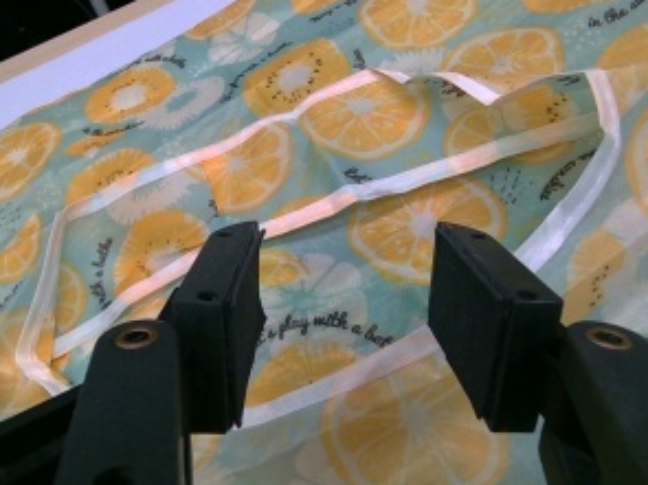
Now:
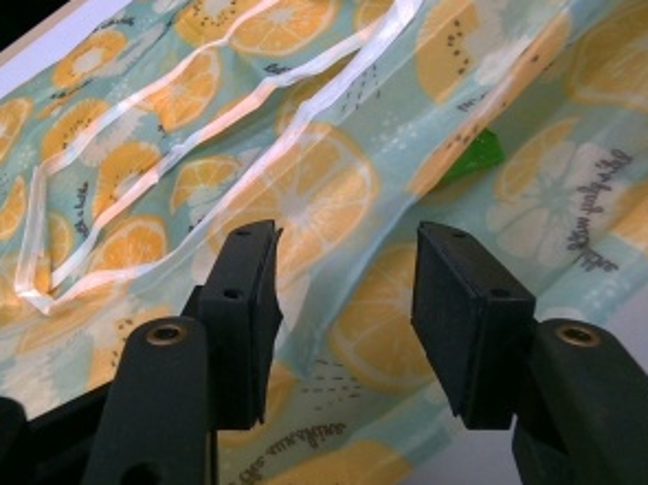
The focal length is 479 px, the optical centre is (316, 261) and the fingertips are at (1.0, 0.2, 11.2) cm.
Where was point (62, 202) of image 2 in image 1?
[78, 254]
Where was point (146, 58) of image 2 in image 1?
[206, 119]
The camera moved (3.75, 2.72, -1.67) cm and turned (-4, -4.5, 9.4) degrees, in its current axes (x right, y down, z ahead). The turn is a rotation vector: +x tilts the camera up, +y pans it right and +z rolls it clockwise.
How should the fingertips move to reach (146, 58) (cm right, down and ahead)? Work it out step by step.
Match in image 1: (206, 119)
Lens distortion: small
With the camera's turn undone = (206, 119) rotated by (4, 4.5, -9.4) degrees = (218, 102)
Disparity in x = 218 - 146 = 72 px
Pixels from centre = 218 - 316 = -98 px
Depth = (focal length * move right - pixels from centre * move ahead) / disparity = (479 * 3.75 - (-98) * (-1.67)) / 72 = (1796.25 - 163.66) / 72 = 1632.59 / 72 = 22.7 cm
Right of the camera: about -8.2 cm
Down from the camera: about -9.8 cm
From the fingertips = (right, down, depth) - fingertips = (-8.2, -9.8, 22.7) - (1.0, 0.2, 11.2) = (-9.2, -10.0, 11.5) cm
Would closing now pinch that exact spot? no
